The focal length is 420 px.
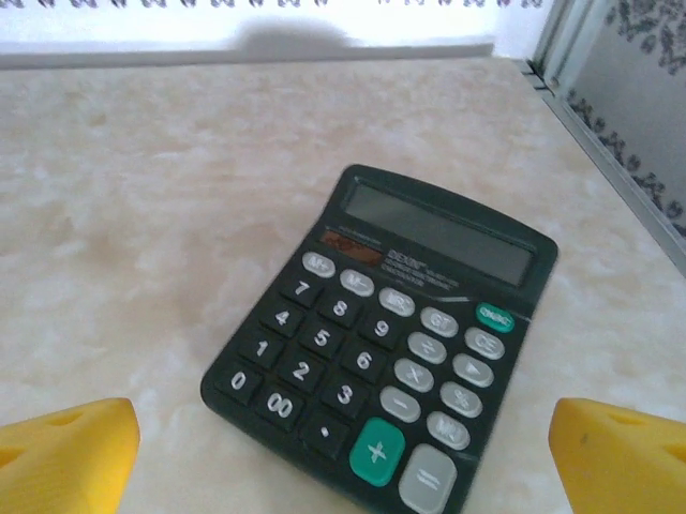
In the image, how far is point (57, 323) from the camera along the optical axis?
21.3cm

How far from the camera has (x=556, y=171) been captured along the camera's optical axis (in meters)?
0.314

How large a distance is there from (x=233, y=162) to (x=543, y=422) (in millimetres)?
248

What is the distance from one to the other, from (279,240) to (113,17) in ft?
0.925

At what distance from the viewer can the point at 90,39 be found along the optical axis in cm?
37.7

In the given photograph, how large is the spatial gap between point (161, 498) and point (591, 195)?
1.037 ft

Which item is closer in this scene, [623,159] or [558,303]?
[558,303]

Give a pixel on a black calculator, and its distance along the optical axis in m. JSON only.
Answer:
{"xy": [386, 343], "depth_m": 0.191}

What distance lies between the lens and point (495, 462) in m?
0.182

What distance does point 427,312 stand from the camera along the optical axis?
0.198 m

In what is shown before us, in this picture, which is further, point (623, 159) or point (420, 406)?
point (623, 159)

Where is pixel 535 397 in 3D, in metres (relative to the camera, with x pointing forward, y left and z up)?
(0.202, -0.093, -0.066)

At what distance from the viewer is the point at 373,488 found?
0.161 meters

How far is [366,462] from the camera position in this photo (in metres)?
0.165

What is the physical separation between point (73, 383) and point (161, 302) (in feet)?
0.178

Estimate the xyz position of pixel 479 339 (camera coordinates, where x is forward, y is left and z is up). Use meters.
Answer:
(0.191, -0.062, -0.036)

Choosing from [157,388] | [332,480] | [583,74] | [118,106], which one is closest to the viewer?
[332,480]

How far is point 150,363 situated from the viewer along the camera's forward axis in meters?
0.203
